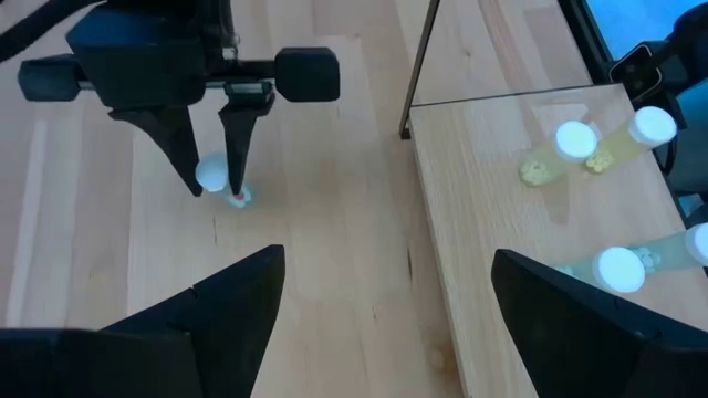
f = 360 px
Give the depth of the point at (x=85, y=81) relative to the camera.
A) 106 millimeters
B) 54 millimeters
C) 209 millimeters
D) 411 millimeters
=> C)
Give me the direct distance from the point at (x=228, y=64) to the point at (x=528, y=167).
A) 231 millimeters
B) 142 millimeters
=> A)
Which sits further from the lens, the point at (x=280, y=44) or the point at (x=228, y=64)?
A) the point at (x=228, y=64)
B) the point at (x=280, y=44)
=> B)
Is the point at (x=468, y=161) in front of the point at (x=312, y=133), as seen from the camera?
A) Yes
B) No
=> A)
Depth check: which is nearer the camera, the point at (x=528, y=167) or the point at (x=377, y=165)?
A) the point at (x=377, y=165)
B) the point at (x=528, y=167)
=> B)
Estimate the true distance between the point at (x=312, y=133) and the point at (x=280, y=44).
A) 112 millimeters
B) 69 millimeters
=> A)
